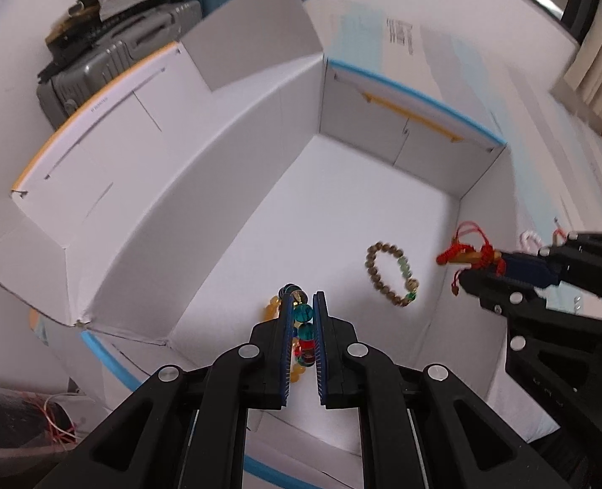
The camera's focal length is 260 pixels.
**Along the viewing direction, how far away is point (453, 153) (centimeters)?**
25.4 cm from the camera.

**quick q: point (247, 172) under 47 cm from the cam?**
yep

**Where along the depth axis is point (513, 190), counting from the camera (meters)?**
Approximately 0.172 m.

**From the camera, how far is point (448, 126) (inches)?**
I'd estimate 9.0 in.

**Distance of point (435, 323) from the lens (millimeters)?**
Around 223 mm.

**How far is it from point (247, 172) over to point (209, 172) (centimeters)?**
Close to 5.4 cm.

